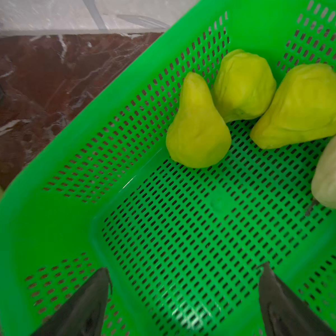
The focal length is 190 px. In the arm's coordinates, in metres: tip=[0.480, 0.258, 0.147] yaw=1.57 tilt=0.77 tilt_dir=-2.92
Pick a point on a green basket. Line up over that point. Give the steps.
Green basket: at (36, 203)
Going straight down, the gripper lands at: (206, 250)
Offset right in the picture ≈ -0.157 m
Offset up in the picture ≈ 0.042 m
Picture right, in the arm's axes = (cos(yaw), sin(yaw)) = (cos(1.57), sin(1.57)) = (0.001, 1.000)
Picture up, in the arm's axes = (-sin(yaw), cos(yaw)) = (-1.000, 0.001)
Move = offset right × picture right + offset up × picture up = -0.157 × (0.001, 1.000) + 0.042 × (-1.000, 0.001) = (-0.042, -0.157) m
Target = tip + move = (0.480, 0.258) + (-0.042, -0.157) = (0.438, 0.101) m
Length of the move = √((-0.042)² + (-0.157)²) = 0.163 m
Already lined up (within 0.02 m)? 0.163 ≥ 0.02, so no
